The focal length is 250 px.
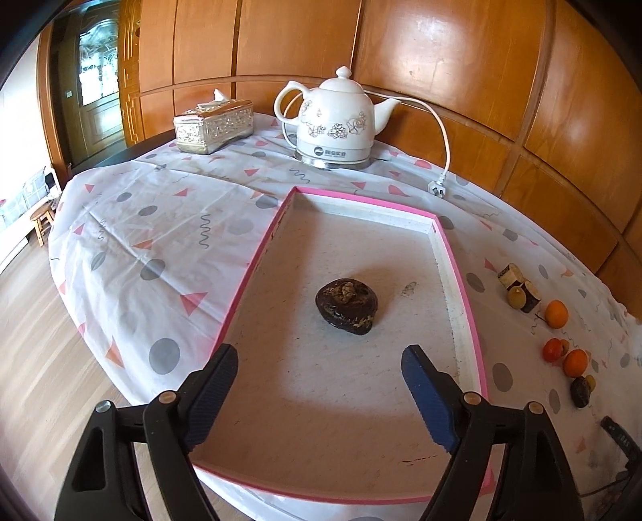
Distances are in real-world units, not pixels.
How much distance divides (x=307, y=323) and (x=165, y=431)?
145 mm

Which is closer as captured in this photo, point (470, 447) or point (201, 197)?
point (470, 447)

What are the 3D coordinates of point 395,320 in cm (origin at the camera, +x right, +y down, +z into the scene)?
(6.5, 3.6, 20.1)

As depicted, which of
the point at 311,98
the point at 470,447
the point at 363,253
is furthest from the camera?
the point at 311,98

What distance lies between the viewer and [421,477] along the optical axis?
4.44 inches

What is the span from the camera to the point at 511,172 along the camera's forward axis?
0.358 meters

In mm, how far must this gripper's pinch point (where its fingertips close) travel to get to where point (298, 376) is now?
47

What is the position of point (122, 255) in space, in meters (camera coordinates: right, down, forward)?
(-0.228, -0.027, 0.219)

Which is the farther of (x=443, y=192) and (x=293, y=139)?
(x=293, y=139)

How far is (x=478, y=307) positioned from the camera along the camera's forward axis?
22.4 cm

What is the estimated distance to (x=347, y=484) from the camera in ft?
0.366

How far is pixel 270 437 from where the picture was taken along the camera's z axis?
12.9cm

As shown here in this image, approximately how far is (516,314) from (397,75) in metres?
0.484

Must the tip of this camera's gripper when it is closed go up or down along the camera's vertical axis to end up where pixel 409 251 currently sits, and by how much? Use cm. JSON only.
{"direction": "up", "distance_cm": 6.5}

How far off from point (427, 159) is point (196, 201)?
1.489ft

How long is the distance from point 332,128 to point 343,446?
1.377 feet

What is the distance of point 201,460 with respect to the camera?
0.355 ft

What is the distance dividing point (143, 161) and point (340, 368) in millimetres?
593

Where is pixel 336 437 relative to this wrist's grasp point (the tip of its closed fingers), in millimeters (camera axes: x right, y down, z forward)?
(11, 66, 3)

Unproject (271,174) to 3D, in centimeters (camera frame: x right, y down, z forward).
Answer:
(-7.7, -16.8, 36.9)

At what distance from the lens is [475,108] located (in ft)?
1.053

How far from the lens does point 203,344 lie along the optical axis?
0.552ft

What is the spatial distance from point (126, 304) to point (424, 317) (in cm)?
27.9

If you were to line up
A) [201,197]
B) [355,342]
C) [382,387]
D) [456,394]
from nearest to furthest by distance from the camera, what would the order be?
[456,394]
[382,387]
[355,342]
[201,197]

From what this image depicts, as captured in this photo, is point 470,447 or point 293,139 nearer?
point 470,447

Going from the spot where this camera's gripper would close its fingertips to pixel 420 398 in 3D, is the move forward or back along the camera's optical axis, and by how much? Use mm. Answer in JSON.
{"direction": "back", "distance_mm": 45}

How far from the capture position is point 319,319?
0.637ft
